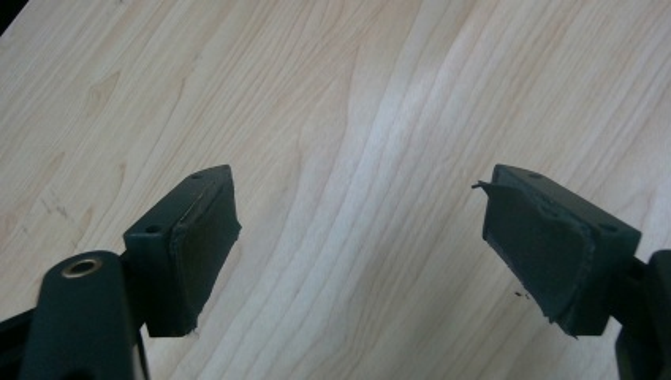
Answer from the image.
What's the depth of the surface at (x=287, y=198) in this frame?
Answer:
16.5 cm.
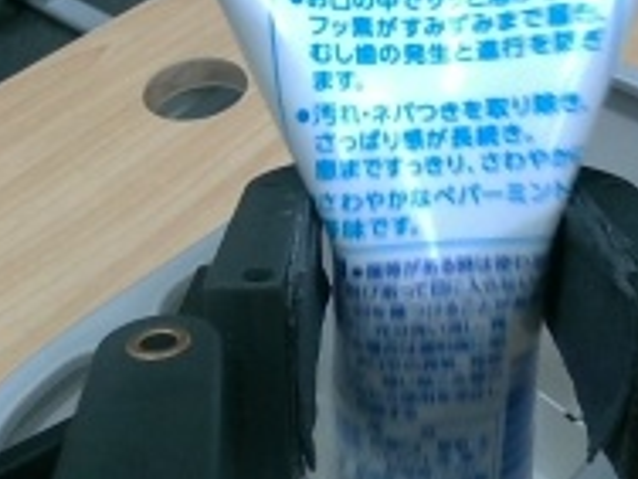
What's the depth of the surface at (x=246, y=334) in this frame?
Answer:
8.0 cm.
